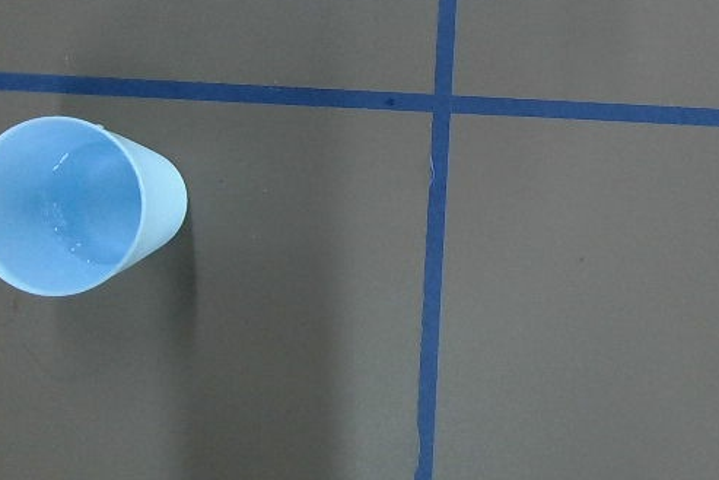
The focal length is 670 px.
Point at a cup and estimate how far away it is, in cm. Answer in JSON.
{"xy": [80, 202], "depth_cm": 35.8}
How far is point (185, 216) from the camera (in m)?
0.384
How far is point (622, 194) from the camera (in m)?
0.394
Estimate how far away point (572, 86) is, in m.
0.394
